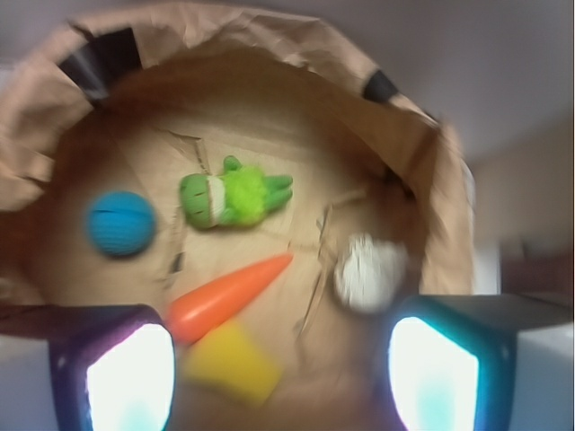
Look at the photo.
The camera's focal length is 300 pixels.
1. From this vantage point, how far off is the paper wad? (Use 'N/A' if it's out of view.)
Close to 7.4 inches.
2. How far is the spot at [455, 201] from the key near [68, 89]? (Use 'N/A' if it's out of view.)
N/A
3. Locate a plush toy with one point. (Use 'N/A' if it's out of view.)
[234, 197]
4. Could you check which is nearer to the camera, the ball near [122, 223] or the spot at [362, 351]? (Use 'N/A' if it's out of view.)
I'd say the ball near [122, 223].
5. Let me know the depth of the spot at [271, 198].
8.4 inches from the camera.
